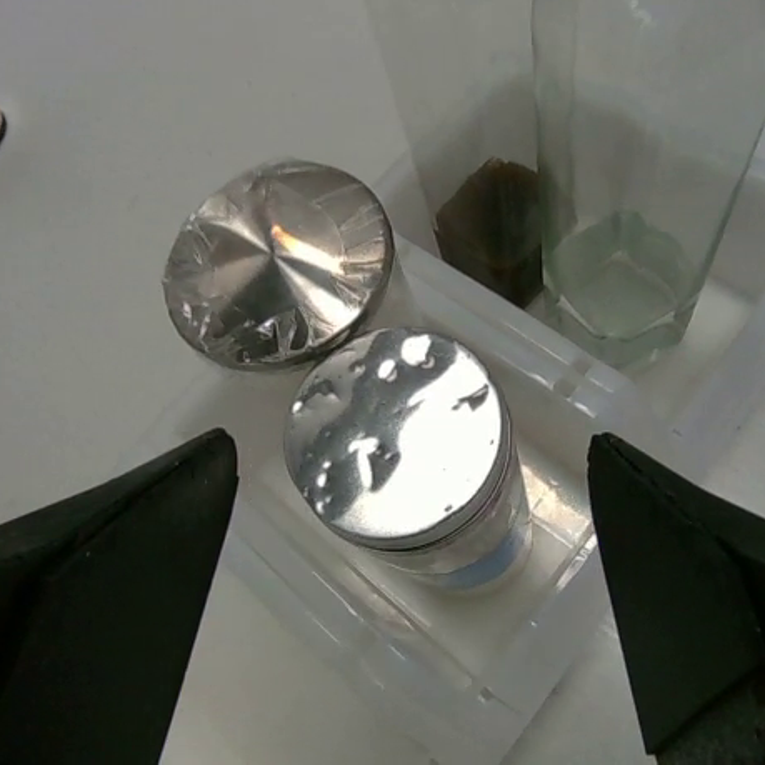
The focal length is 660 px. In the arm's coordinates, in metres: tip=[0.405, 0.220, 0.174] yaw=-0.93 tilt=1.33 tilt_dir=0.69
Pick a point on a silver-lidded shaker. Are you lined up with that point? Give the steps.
Silver-lidded shaker: at (399, 447)
Spot straight below the gripper: (420, 461)
Offset right in the image ≈ -0.006 m
Offset up in the image ≈ 0.004 m
Image right, in the arm's axes = (cos(yaw), sin(yaw)) = (cos(-0.93), sin(-0.93)) = (0.598, -0.802)
Image up, in the arm's axes = (-sin(yaw), cos(yaw)) = (0.802, 0.598)
Move = offset right · image right + offset up · image up = -0.006 · (0.598, -0.802) + 0.004 · (0.802, 0.598) = (0.000, 0.007) m
Goal = tip + move = (0.405, 0.220) + (0.000, 0.007) = (0.405, 0.227) m
Distance to move = √(0.000² + 0.007²) = 0.007 m
Lined up (within 0.02 m)? 0.007 < 0.02, so yes
